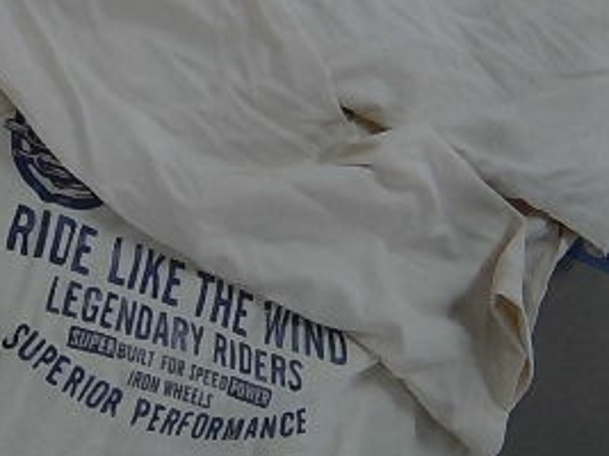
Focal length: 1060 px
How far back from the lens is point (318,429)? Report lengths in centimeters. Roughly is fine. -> 43
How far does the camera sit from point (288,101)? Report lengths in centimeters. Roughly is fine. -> 42
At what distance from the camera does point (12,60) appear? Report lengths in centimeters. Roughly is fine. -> 34
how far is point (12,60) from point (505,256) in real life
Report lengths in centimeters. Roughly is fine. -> 25
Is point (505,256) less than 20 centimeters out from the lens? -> No
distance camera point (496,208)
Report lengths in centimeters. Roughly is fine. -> 49
